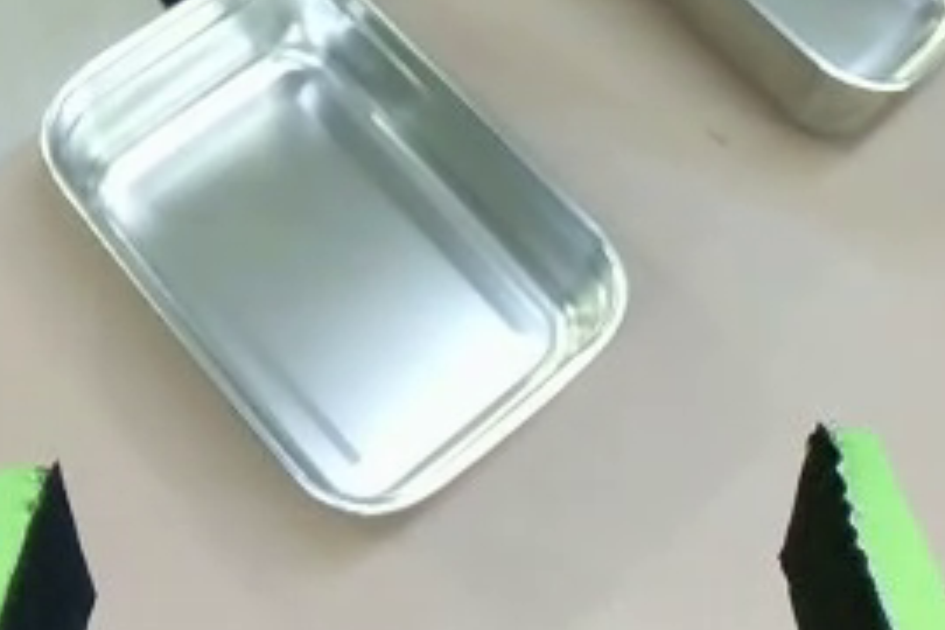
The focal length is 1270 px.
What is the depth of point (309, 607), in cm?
40.3
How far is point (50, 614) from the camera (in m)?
0.122
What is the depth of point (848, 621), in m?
0.111
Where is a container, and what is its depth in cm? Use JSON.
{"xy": [390, 292], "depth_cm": 45.6}
